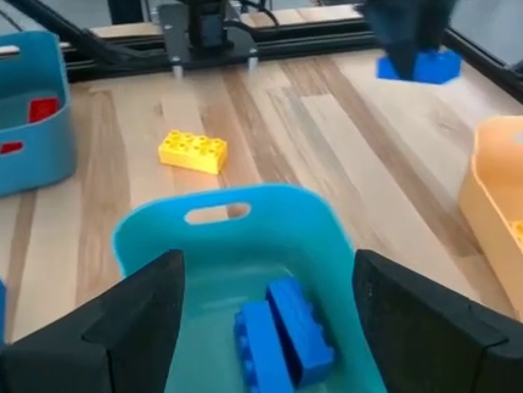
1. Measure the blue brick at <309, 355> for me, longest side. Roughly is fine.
Estimated 7 cm.
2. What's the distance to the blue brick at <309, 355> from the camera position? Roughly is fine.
The blue brick at <309, 355> sits about 24 cm away.
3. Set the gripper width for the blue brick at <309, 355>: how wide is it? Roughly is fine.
3 cm
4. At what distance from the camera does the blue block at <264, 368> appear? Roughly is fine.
Roughly 23 cm.
